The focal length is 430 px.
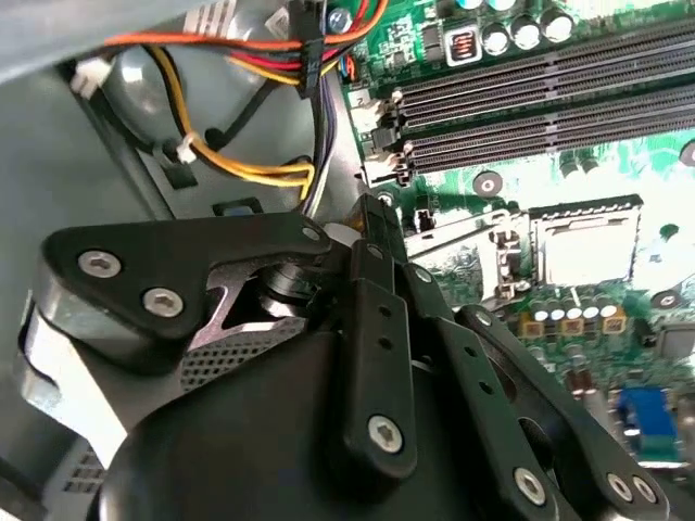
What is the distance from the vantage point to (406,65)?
155mm

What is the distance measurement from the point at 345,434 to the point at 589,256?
0.534ft

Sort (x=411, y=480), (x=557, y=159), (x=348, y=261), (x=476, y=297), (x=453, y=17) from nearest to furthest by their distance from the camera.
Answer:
(x=411, y=480)
(x=348, y=261)
(x=453, y=17)
(x=557, y=159)
(x=476, y=297)

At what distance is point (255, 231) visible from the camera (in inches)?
4.12

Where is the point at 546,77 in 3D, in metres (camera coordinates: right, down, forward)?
(0.068, -0.061, 0.145)

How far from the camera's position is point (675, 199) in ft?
0.551

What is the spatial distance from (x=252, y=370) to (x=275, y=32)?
141 mm

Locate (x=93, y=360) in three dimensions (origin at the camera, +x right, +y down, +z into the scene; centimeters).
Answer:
(-4.0, 1.6, 6.7)

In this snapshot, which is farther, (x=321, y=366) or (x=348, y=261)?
(x=348, y=261)

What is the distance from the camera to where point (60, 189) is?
0.163 m

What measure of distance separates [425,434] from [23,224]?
151 mm

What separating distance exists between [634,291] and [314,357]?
0.183m

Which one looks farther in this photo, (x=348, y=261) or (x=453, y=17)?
(x=453, y=17)

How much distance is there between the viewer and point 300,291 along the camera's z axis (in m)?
0.114

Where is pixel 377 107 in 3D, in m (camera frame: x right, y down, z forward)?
(0.011, -0.052, 0.149)

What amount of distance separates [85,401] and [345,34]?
113 millimetres

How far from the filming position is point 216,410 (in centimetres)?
6.2

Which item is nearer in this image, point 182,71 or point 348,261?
point 348,261

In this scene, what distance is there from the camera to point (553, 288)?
0.204 metres

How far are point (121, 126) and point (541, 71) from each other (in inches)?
6.92

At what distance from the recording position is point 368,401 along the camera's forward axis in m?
0.068

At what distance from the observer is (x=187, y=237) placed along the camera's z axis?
0.295ft

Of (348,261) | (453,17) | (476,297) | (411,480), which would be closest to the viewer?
(411,480)
